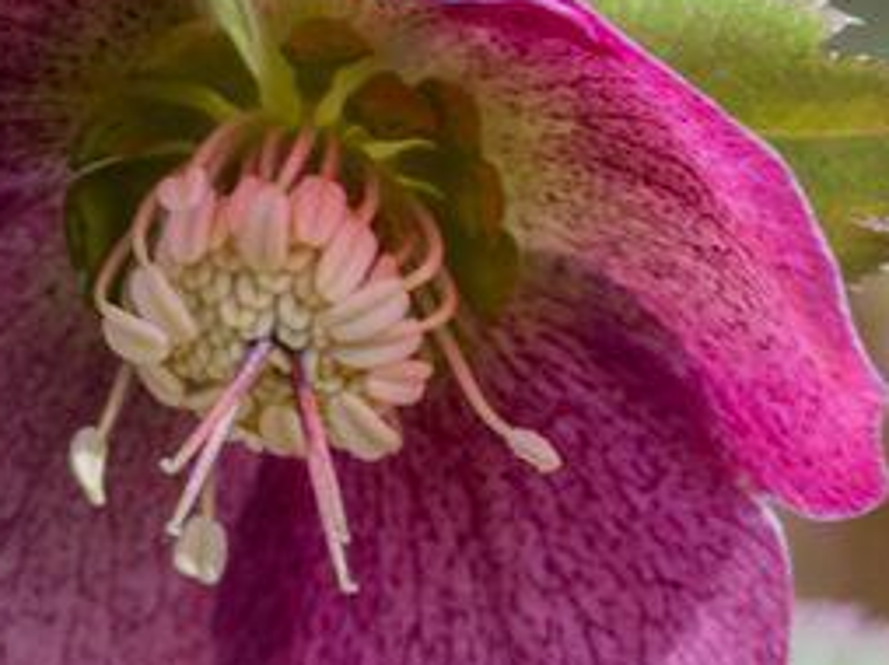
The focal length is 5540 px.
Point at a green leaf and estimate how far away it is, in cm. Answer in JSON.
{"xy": [831, 99], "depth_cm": 24.3}
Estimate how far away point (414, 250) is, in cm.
26.7
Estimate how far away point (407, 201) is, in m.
0.269
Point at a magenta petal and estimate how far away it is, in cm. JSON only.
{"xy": [593, 166], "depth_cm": 25.6}
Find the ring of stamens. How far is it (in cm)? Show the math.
Position in the image: (278, 327)
Opposite edges: (218, 579), (302, 131)
Apparent size = √((302 − 218)² + (579 − 131)²) = 456 px
Physical size ≈ 2.2 cm
Distance from the camera = focal length × physical size ÷ apparent size = 5540 × 2.2 ÷ 456 = 26.7 cm
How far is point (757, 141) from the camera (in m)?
0.236
